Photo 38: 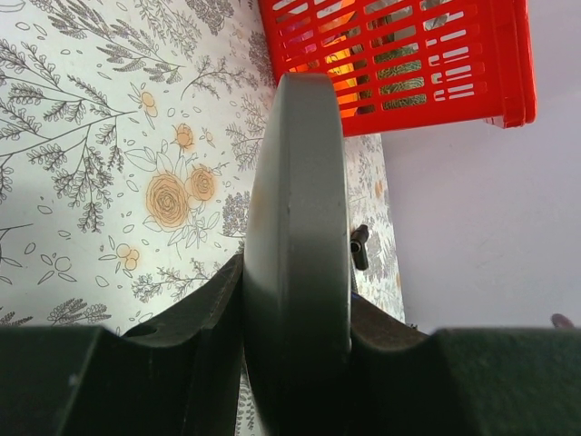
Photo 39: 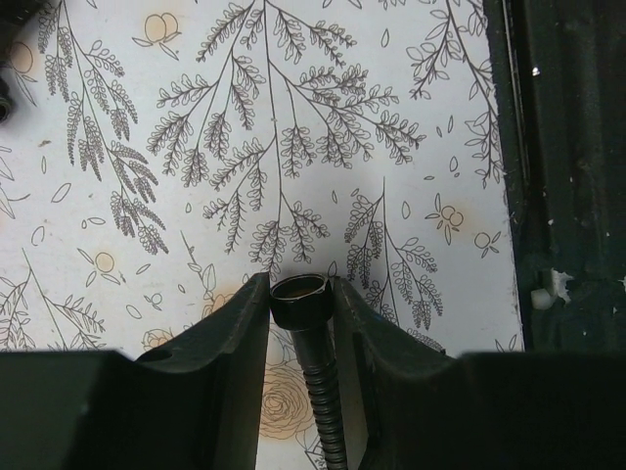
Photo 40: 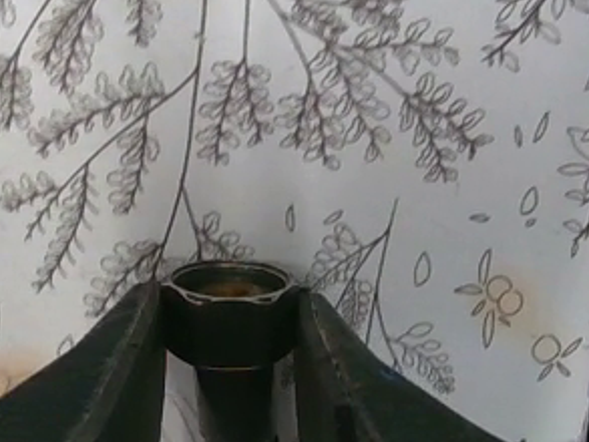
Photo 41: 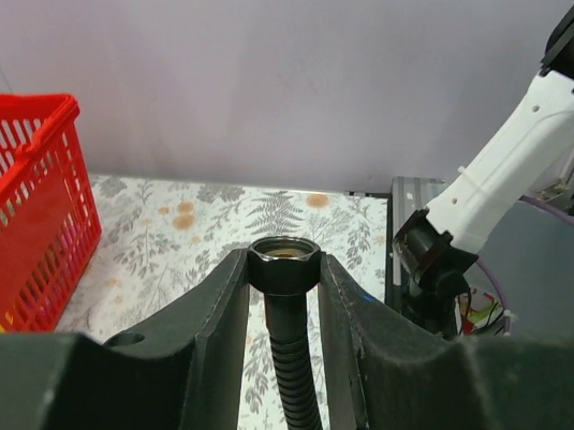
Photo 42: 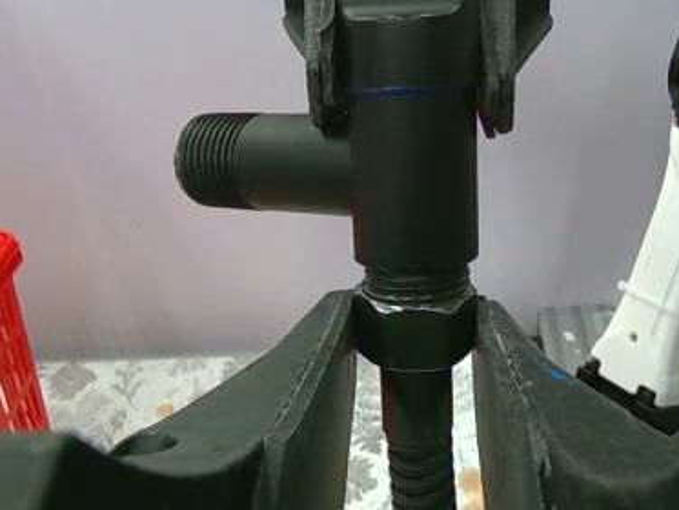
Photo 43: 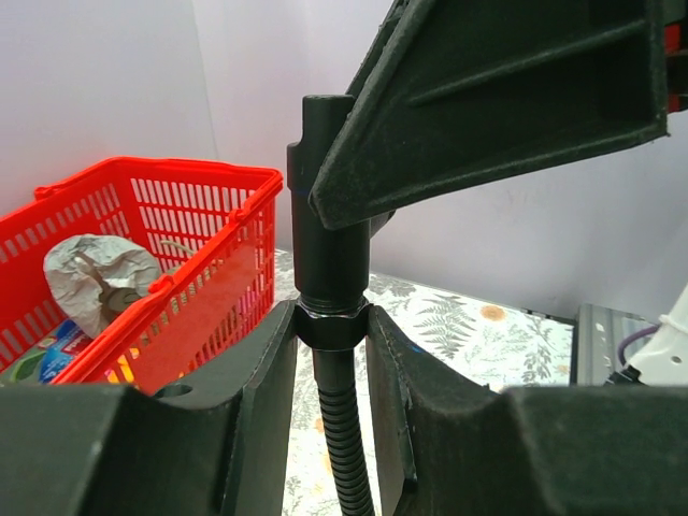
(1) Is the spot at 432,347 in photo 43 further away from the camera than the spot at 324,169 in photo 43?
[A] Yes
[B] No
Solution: A
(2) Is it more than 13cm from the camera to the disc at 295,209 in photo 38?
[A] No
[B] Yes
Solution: A
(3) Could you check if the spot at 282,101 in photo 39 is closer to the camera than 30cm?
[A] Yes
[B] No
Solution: A
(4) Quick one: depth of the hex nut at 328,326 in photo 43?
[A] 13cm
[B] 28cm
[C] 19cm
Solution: A
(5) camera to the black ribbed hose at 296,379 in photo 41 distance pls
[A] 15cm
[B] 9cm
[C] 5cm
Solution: A
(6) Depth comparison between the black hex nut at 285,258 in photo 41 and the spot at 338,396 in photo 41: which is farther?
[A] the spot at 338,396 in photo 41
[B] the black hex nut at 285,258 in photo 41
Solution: B
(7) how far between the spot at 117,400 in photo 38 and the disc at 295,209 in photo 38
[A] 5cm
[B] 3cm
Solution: A
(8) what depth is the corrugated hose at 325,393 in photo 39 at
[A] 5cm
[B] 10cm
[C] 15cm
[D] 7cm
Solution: C
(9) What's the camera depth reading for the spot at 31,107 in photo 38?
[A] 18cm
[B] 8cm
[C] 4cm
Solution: A
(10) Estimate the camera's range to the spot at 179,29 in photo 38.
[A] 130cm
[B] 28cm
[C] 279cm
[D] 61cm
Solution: B
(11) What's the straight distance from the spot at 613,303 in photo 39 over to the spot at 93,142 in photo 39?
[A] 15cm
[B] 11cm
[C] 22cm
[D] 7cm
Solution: C
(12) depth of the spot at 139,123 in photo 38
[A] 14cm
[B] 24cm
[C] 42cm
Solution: B
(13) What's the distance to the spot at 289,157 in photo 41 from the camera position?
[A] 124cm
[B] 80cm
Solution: B
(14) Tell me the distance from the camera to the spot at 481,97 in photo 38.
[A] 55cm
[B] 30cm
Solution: B
